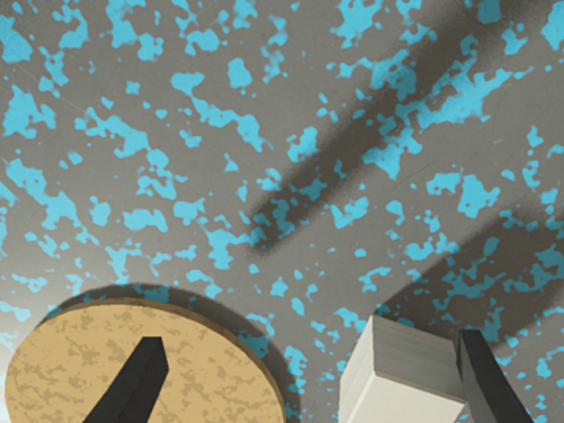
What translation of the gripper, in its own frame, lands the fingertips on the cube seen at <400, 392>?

Right by 1 in; down by 0 in; back by 0 in

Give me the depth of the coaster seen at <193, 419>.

7 in

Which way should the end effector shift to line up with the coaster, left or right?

Left

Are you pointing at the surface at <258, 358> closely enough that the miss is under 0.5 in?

Nope

